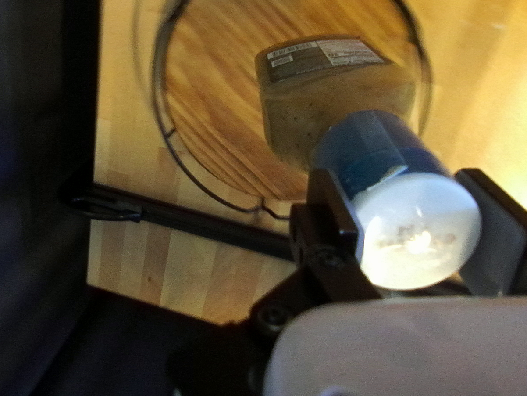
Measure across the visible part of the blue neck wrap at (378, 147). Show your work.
Actual span ≈ 3.6 cm
Edge pixels: (311, 166), (416, 138)
Span in pixels = √((416 - 311)² + (166 - 138)²) = 109 px
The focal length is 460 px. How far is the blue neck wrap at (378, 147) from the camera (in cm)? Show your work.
Depth = focal length · actual span / span in pixels = 460 · 3.6 / 109 = 15.2 cm
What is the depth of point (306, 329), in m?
0.077
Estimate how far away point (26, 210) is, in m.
0.673
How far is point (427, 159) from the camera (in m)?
0.138
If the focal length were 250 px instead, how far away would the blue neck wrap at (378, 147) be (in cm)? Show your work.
Depth = focal length · actual span / span in pixels = 250 · 3.6 / 109 = 8.3 cm
